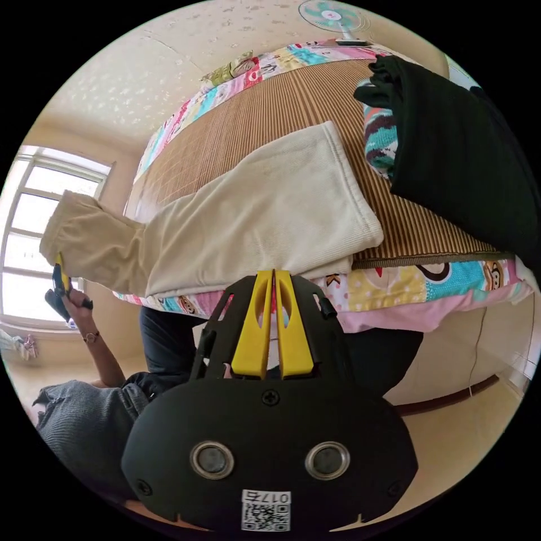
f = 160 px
Between the spot at (162, 355) and the spot at (168, 267), the object deeper in the scene is the spot at (162, 355).
In this image, the depth of the spot at (391, 162) is roughly 14 cm.
Between the spot at (377, 270) and the spot at (311, 202), the one lying at greater depth is the spot at (311, 202).
Compared with the spot at (203, 209), the spot at (220, 142) is farther from the lens by 7 cm.
Taking depth into account, the spot at (377, 270) and the spot at (162, 355) are 69 cm apart.
